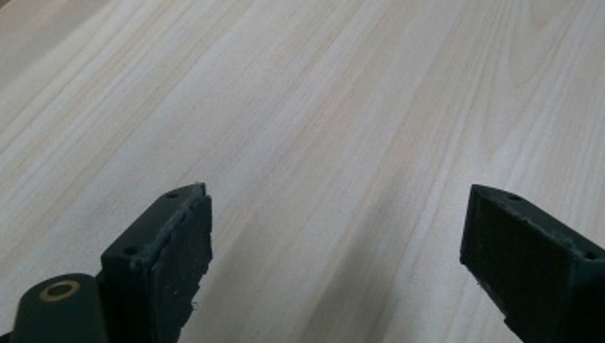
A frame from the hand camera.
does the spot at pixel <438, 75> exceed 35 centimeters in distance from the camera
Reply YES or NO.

NO

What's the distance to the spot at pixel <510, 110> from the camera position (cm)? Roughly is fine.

That's 16 centimeters.

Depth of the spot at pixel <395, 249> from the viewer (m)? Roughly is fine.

The camera is 0.13 meters from the spot at pixel <395, 249>.

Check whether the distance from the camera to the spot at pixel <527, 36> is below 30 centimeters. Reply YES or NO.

YES

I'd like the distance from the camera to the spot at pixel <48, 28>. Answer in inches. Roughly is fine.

It's roughly 6 inches from the lens.

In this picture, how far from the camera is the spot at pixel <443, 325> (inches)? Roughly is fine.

Roughly 5 inches.

